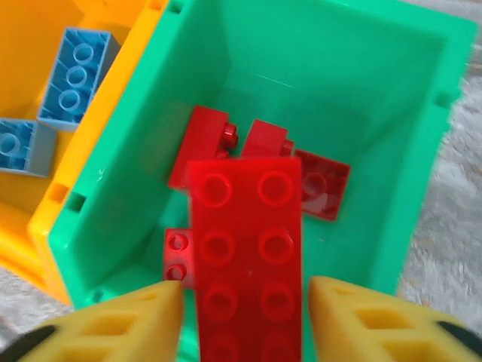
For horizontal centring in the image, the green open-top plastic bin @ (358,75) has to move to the left.
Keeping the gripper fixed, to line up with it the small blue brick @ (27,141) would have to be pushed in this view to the right.
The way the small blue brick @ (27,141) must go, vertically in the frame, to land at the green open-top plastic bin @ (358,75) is up.
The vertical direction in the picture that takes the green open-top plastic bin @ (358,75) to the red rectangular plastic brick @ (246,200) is down.
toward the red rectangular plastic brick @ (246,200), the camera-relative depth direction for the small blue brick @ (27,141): closer
